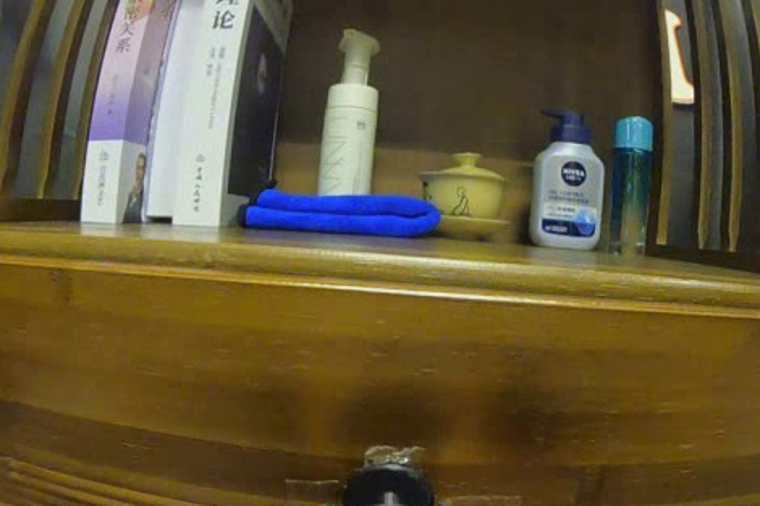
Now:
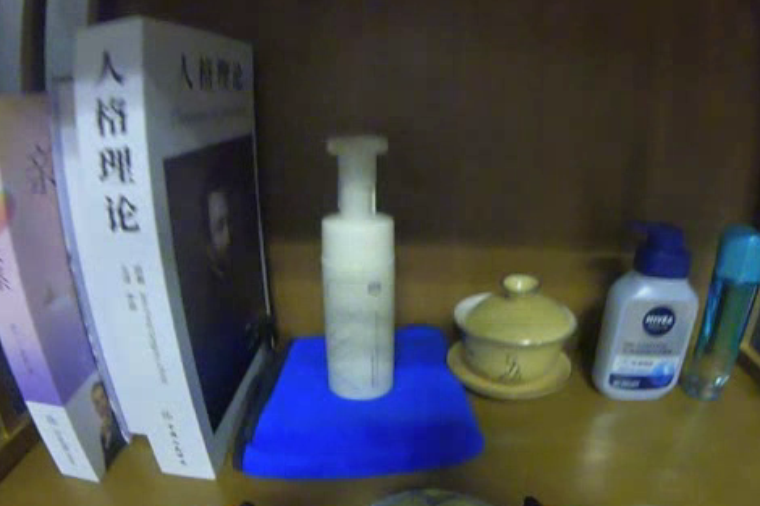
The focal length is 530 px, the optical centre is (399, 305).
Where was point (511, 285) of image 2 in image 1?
[462, 157]
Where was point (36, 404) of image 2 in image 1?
[98, 143]
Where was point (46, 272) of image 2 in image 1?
[151, 53]
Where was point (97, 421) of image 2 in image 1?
[132, 183]
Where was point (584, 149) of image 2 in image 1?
[514, 88]
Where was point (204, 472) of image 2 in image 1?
[210, 221]
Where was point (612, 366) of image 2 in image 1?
[542, 213]
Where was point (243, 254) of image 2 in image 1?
[266, 113]
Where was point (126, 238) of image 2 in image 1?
[221, 32]
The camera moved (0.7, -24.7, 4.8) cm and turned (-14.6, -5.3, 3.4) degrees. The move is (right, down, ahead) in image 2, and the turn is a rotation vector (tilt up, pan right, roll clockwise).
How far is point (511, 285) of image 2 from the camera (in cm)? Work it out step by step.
Match in image 1: (462, 157)
Lens distortion: too large to triangulate
Depth by eye ≈ 34.3 cm
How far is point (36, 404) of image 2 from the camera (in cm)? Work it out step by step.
Match in image 1: (98, 143)
Lens distortion: too large to triangulate
Depth by eye ≈ 22.9 cm
